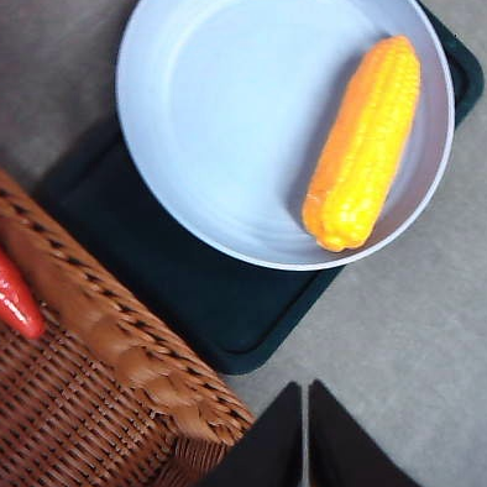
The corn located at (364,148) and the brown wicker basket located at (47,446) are twenty-four centimetres apart.
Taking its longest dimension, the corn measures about fourteen centimetres.
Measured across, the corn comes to four centimetres.
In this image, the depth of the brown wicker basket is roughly thirty-one centimetres.
